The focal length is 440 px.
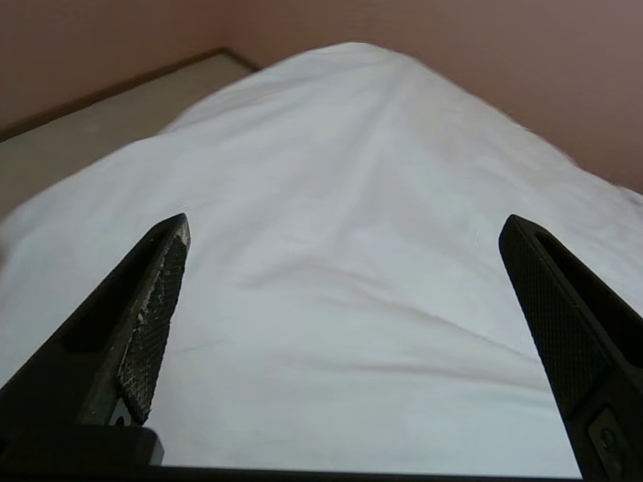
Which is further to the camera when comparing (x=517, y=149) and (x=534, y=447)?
(x=517, y=149)

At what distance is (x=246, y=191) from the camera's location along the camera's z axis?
18.61 inches

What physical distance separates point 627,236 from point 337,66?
98.0 cm

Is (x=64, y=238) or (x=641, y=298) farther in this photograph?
(x=641, y=298)

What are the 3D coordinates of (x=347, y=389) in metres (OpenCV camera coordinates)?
(0.021, 0.122, 0.357)

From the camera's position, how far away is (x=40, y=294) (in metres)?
0.375

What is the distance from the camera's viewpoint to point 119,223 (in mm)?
403

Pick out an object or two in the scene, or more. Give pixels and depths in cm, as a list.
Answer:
- duvet (346, 201): 56.9 cm

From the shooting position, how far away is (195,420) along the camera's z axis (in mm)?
318

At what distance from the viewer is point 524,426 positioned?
0.414 meters

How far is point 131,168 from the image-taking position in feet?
1.499

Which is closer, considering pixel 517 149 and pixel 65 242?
pixel 65 242

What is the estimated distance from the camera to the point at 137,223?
1.324 ft

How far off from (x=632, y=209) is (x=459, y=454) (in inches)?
59.75

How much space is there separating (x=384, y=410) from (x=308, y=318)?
0.322 feet

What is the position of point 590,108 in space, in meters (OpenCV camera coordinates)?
(1.313, -0.647, 2.177)

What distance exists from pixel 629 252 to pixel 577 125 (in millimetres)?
1324

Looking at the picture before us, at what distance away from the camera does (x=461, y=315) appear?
0.502 metres
